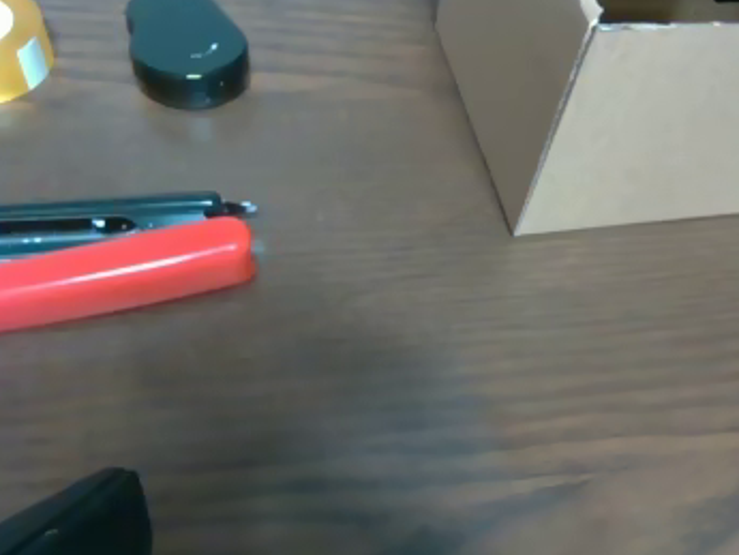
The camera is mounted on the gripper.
Operator: Which lies at a shorter distance from the camera: point x=613, y=551 or point x=140, y=341? Format: JSON
Robot: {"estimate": "point x=613, y=551"}
Operator: what's the real distance point x=697, y=48 to the stapler located at x=71, y=268
Report lengths in millimeters. Format: JSON
Robot: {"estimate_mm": 202}
Operator: What's the camera's distance to the stapler located at x=71, y=268 (millimeters)? Format: JSON
Robot: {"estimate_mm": 223}
Operator: Report the depth value at point x=341, y=491. Report lengths in millimeters. Format: JSON
Robot: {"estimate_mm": 209}
Operator: Estimate depth: point x=504, y=277. Report lengths in millimeters. Format: JSON
Robot: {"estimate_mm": 258}
